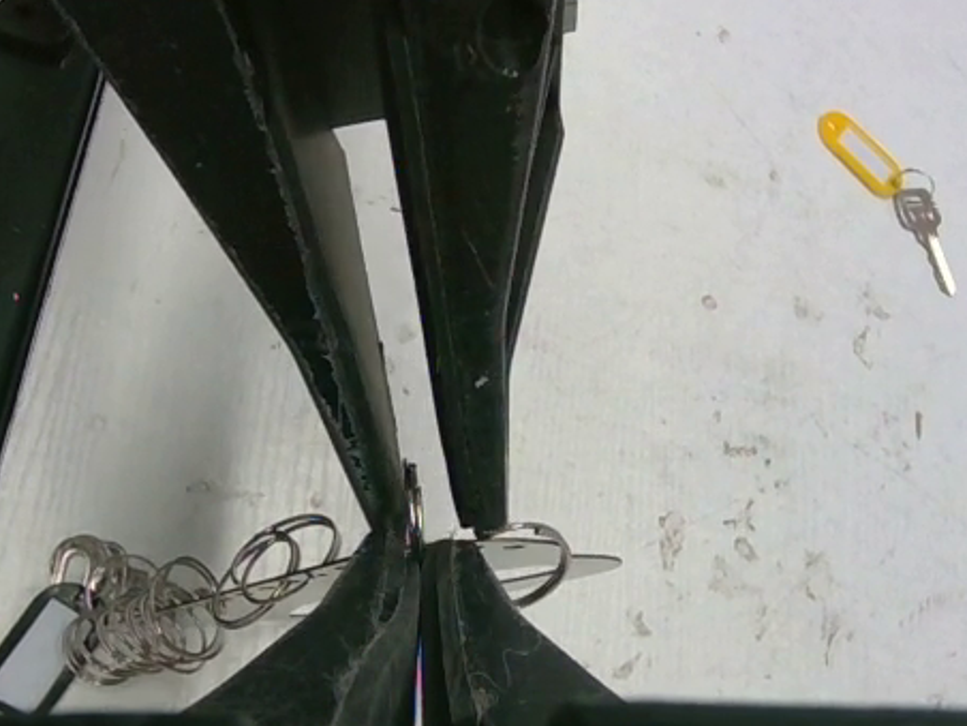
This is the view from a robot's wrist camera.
L/R offset from the jaws to the yellow tag at pixel <848, 142>: Right: 19 cm
fingertip-to-silver key at pixel <918, 213> lateral offset: Right: 23 cm
sensor-to-silver key at pixel <918, 213> distance: 43 cm
